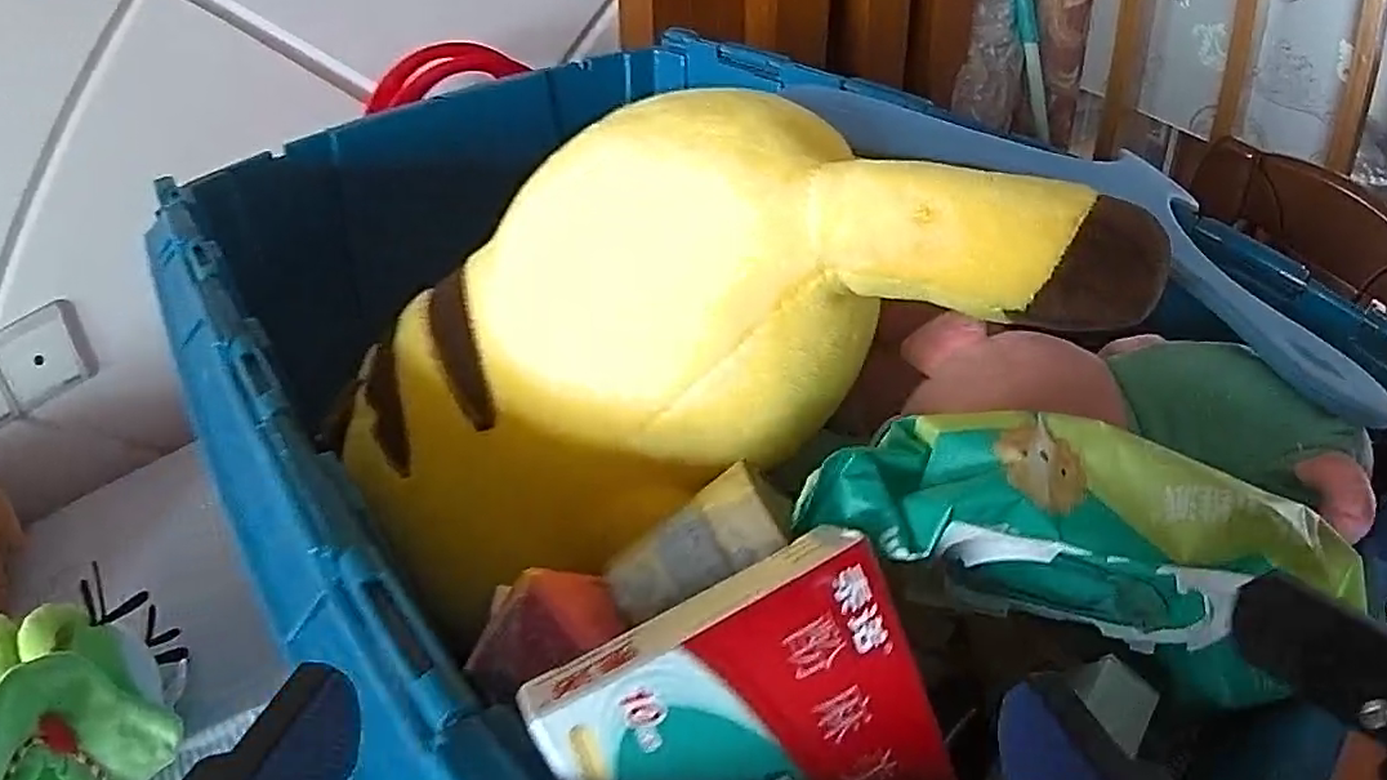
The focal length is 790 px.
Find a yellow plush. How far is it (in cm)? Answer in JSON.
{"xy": [650, 325], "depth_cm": 21.4}
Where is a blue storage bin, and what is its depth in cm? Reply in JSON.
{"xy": [263, 402], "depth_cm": 21.4}
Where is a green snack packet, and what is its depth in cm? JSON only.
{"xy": [1088, 518], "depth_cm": 14.5}
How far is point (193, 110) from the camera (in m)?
0.56
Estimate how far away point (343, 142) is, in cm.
45.6
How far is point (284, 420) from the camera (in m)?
0.21
